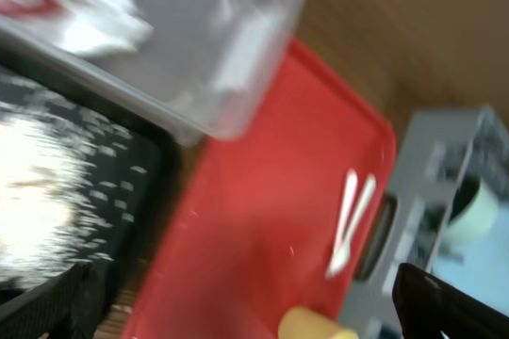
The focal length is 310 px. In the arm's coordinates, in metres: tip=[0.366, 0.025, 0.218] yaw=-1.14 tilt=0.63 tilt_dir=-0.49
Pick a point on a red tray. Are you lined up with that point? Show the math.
Red tray: pixel (240, 266)
Where the gripper would land if lowered vertically: (126, 186)
Offset right in the image ≈ 0.129 m
Offset up in the image ≈ -0.107 m
Image right, in the arm's axes = (cos(yaw), sin(yaw)) = (cos(-1.14), sin(-1.14)) = (0.418, -0.909)
Image up, in the arm's axes = (-sin(yaw), cos(yaw)) = (0.909, 0.418)
Move = offset right × image right + offset up × image up = 0.129 × (0.418, -0.909) + (-0.107) × (0.909, 0.418) = (-0.043, -0.162) m
Target = tip + move = (0.366, 0.025) + (-0.043, -0.162) = (0.323, -0.137) m
Distance to move = √((-0.043)² + (-0.162)²) = 0.168 m
Lined up (within 0.02 m)? 0.168 ≥ 0.02, so no
